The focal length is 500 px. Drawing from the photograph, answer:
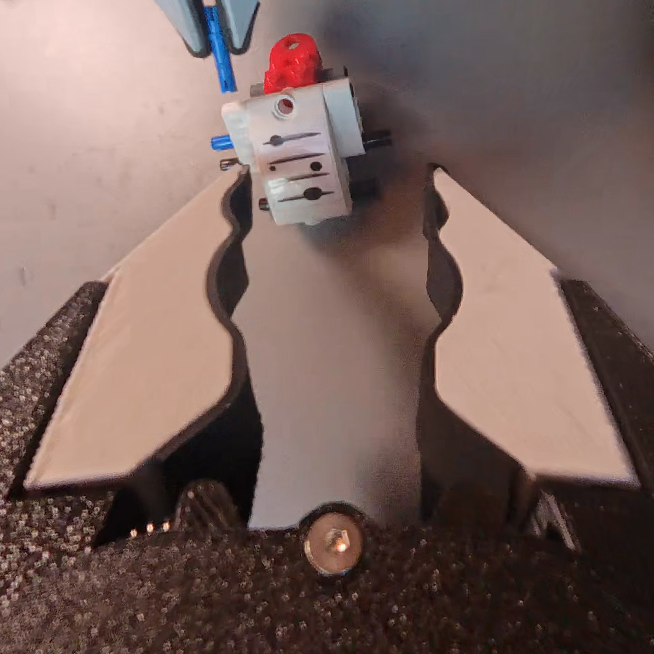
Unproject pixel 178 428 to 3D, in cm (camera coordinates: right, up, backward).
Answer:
(-2.0, -1.2, -7.2)

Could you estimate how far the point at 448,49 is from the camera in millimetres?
151

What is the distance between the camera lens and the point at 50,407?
7.6 cm

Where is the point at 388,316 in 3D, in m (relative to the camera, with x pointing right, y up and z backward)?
(0.020, 0.005, -0.157)

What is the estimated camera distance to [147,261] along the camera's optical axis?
3.90 inches

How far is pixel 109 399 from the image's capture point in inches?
3.01

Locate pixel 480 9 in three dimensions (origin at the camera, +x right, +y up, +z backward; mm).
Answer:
(52, 107, -148)

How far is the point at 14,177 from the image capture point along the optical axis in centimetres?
20.3

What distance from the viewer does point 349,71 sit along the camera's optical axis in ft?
0.53

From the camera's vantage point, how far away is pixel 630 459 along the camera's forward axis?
0.07m

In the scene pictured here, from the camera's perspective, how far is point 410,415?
0.15 m

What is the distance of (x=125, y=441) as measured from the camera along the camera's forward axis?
72 millimetres
